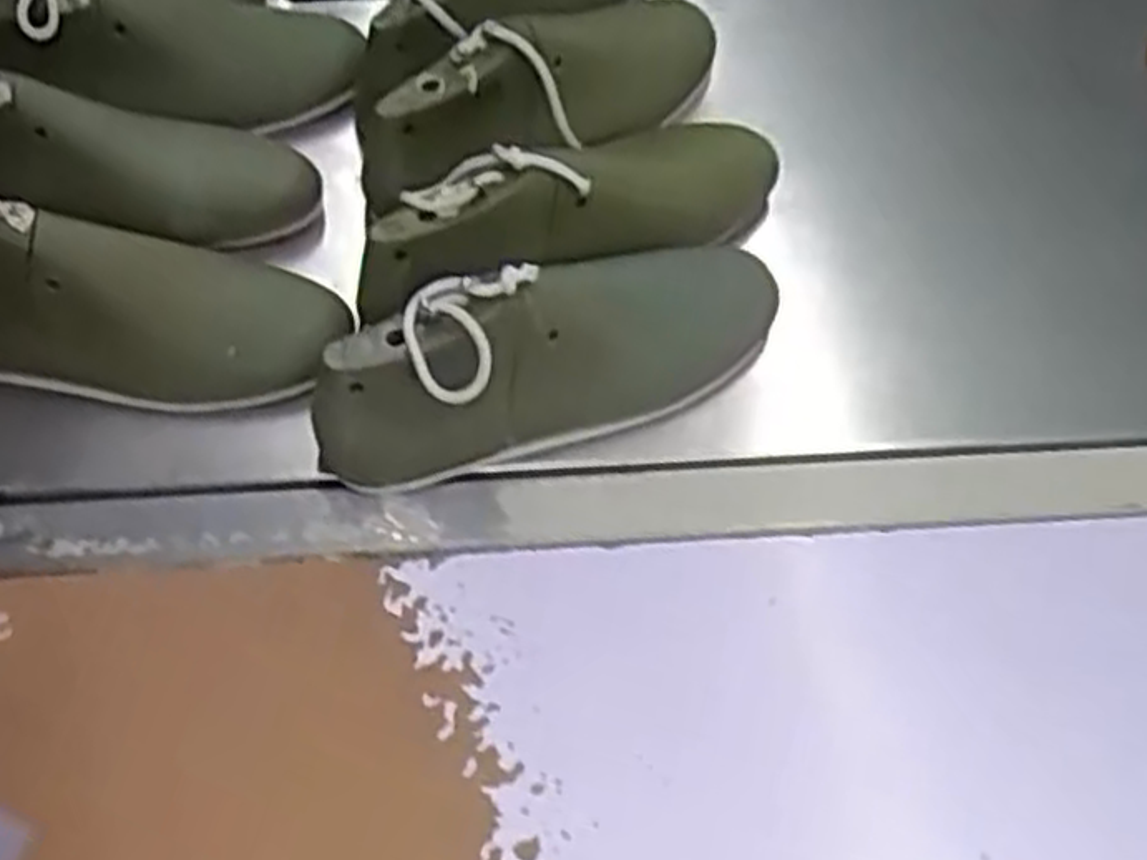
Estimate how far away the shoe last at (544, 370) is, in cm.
62.6
